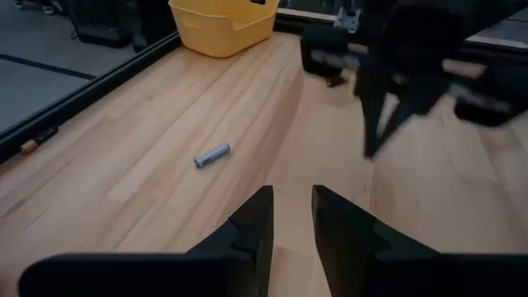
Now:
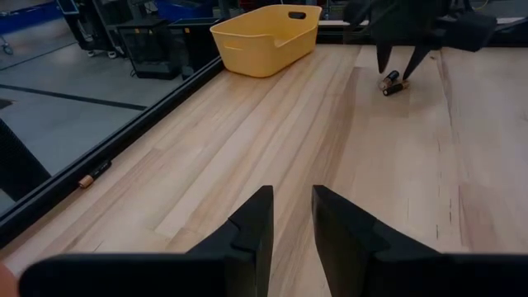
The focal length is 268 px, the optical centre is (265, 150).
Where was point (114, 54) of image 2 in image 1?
[50, 10]
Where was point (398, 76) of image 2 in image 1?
[342, 71]
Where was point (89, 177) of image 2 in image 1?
[33, 142]
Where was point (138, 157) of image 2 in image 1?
[88, 125]
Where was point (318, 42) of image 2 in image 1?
[275, 29]
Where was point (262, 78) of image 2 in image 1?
[219, 59]
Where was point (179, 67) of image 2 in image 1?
[130, 35]
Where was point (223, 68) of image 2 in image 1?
[180, 44]
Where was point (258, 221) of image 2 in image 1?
on the gripper
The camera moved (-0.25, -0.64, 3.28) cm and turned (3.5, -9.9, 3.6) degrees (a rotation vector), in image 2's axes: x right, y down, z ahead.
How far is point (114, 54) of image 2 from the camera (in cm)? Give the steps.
Same point in image 1: (50, 10)
Lens distortion: small
Corrected for the turn = (50, 10) rotated by (-3.5, 9.9, -3.6) degrees = (115, 55)
Shift in x = 115 - 114 = 1 px, too small to triangulate
Depth: about 348.0 cm
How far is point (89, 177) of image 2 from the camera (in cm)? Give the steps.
Same point in image 1: (33, 142)
Lens distortion: small
Corrected for the turn = (33, 142) rotated by (-3.5, 9.9, -3.6) degrees = (104, 170)
Shift in x = 104 - 89 = 15 px
Pixels from centre = 104 - 265 = -161 px
Depth = (focal length * move right - pixels from centre * move ahead) / shift = (268 * (-0.25) - (-161) * 3.28) / 15 = (-67 - (-528.08)) / 15 = 461.08 / 15 = 30.7 cm
